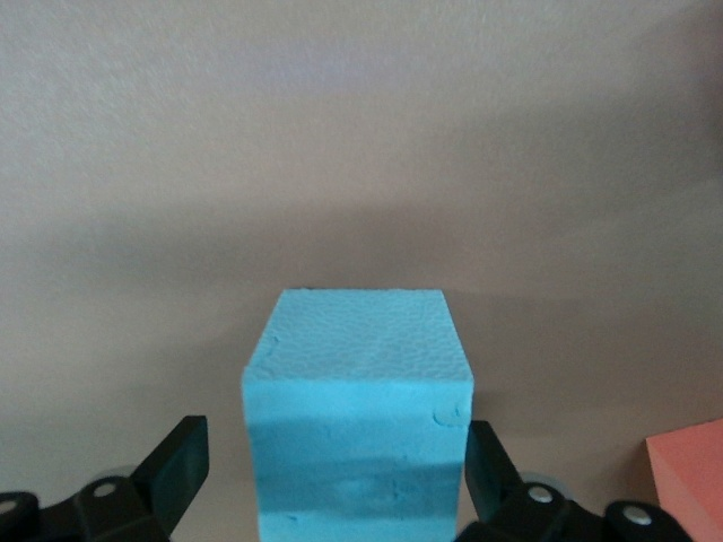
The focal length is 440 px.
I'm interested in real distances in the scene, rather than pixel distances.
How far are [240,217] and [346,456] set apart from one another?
0.287 ft

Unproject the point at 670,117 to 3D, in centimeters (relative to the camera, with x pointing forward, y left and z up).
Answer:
(13.8, -9.7, 5.0)

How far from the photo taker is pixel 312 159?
0.479ft

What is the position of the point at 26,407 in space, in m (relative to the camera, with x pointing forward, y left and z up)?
(0.187, 0.146, -0.057)

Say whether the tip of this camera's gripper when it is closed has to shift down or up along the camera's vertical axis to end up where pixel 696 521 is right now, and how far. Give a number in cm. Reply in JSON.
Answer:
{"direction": "down", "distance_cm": 2.9}

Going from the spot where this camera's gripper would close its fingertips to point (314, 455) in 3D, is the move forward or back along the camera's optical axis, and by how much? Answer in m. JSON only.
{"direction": "back", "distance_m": 0.049}

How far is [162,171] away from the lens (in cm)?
14.8

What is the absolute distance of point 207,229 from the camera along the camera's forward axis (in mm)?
155

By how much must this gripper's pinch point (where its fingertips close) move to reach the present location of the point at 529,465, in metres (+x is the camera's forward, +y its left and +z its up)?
(0.025, -0.082, -0.020)

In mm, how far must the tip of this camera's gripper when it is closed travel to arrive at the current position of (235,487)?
69

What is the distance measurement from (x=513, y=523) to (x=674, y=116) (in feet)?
0.432

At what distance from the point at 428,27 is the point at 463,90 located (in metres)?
0.021

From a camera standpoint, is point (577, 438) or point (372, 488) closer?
point (372, 488)

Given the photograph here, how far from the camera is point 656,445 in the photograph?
0.593 ft

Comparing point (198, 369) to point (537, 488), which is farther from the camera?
point (198, 369)

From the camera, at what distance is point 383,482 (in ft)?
0.387

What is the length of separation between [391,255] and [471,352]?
0.167 feet

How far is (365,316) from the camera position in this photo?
0.460 feet

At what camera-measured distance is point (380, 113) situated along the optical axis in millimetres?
140

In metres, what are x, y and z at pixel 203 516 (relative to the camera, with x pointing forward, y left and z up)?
(0.206, 0.077, -0.114)

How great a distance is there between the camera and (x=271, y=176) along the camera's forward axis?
0.486ft

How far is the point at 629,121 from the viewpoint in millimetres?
139

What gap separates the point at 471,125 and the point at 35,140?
0.478 feet

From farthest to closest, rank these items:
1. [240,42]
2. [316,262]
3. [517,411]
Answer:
[517,411] > [316,262] > [240,42]

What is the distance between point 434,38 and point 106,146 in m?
0.112

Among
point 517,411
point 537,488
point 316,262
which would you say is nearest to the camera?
point 537,488

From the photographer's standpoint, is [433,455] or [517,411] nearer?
[433,455]
